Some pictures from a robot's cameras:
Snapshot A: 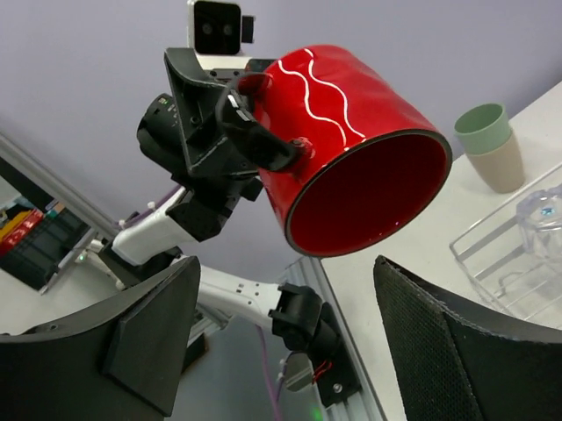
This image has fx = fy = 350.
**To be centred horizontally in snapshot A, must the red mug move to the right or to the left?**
left

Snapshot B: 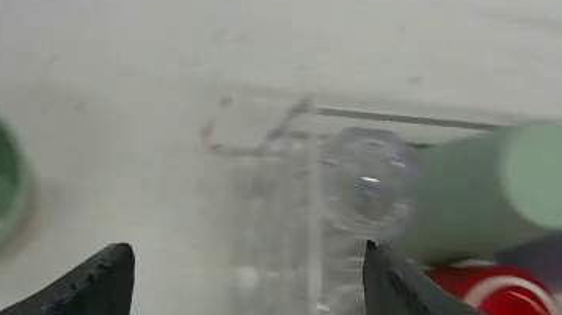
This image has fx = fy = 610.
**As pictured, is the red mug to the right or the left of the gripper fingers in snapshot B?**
right

